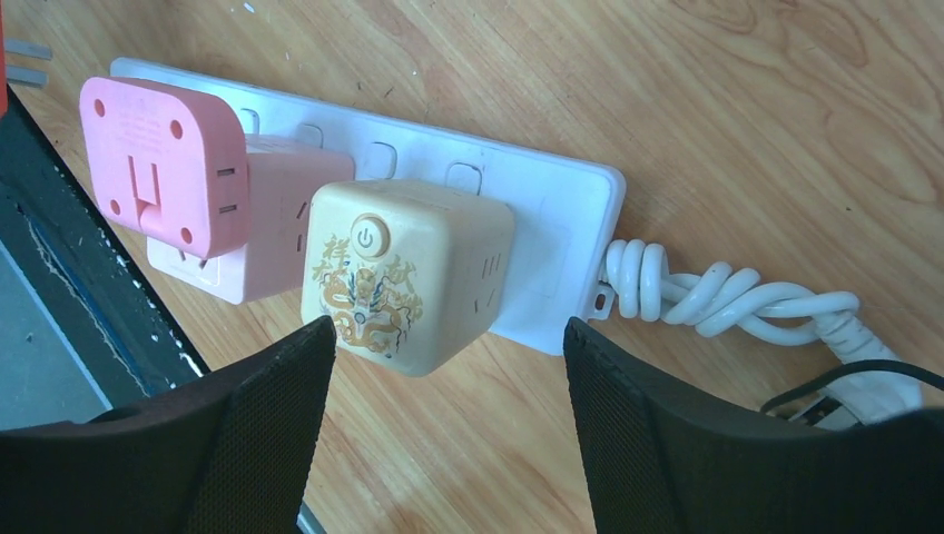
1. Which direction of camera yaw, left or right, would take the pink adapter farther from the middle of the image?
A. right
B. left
A
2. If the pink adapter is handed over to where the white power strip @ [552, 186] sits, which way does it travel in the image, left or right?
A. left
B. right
B
